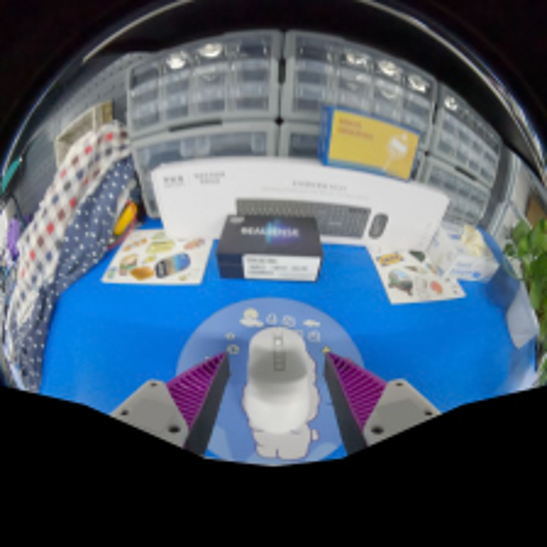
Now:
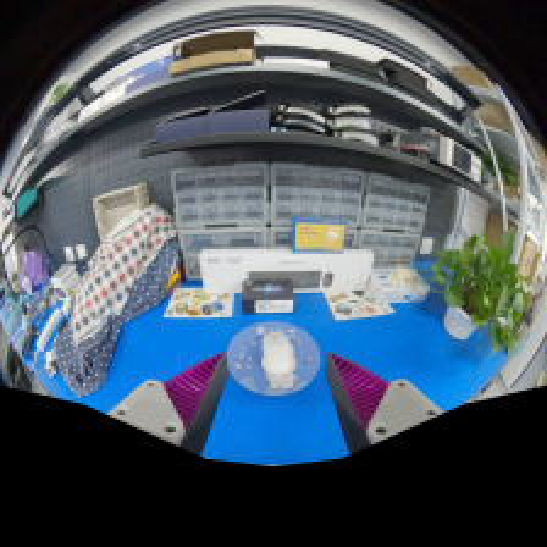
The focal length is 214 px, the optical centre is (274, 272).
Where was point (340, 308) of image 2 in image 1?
[396, 280]
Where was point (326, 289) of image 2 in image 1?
[372, 241]
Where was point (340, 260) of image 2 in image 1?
[404, 194]
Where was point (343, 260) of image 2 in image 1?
[407, 194]
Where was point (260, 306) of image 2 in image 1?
[252, 266]
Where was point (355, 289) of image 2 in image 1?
[414, 248]
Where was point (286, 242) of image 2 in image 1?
[311, 154]
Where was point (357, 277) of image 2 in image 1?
[421, 229]
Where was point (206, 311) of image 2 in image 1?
[161, 271]
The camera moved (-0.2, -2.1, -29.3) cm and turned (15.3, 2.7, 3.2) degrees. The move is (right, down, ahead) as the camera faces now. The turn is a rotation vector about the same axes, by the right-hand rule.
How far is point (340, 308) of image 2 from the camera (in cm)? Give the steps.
In image 1: (396, 280)
Lens distortion: too large to triangulate
Estimated depth ≈ 60.7 cm
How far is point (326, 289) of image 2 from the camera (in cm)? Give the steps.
In image 1: (372, 241)
Lens distortion: too large to triangulate
Estimated depth ≈ 67.2 cm
